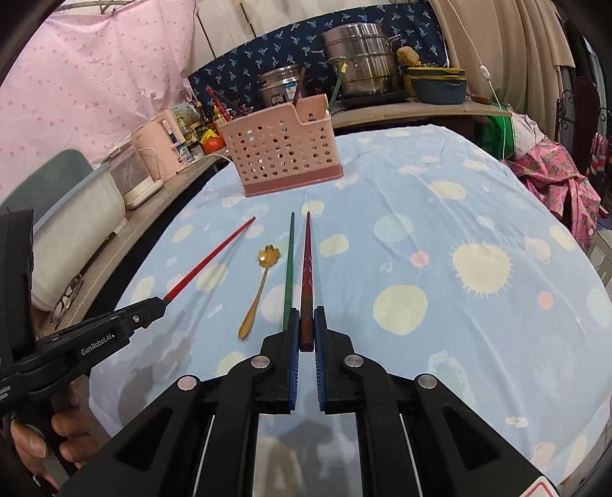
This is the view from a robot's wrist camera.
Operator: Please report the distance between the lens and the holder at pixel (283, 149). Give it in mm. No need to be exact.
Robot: Looking through the camera, the holder at pixel (283, 149) is about 361 millimeters away.
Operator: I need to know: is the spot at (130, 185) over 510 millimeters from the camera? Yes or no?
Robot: Yes.
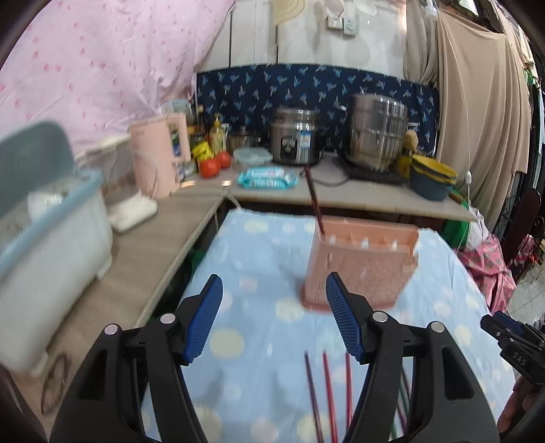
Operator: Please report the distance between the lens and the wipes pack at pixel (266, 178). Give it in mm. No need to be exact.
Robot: Looking through the camera, the wipes pack at pixel (266, 178) is about 699 millimeters away.
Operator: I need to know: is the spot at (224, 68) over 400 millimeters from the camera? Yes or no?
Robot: Yes.
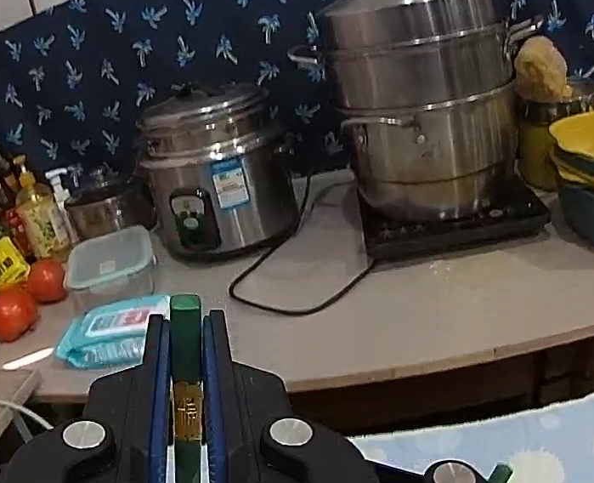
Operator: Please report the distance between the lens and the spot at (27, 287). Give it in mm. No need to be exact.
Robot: Looking through the camera, the spot at (27, 287) is about 819 millimeters away.
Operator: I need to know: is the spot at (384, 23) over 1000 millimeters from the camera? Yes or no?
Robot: No.
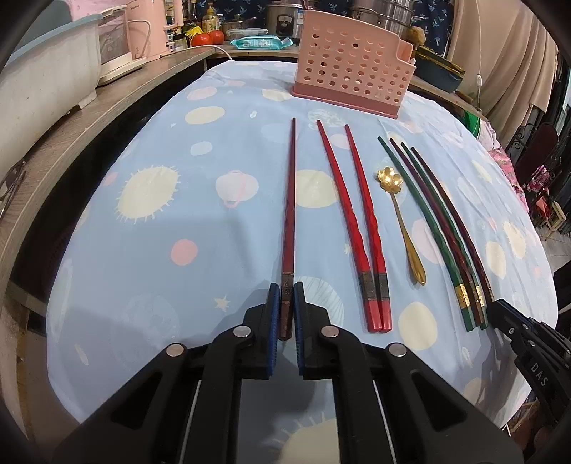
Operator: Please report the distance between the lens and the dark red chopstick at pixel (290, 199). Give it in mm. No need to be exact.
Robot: Looking through the camera, the dark red chopstick at pixel (290, 199) is about 170 millimeters away.
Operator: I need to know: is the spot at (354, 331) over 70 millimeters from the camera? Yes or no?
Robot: Yes.
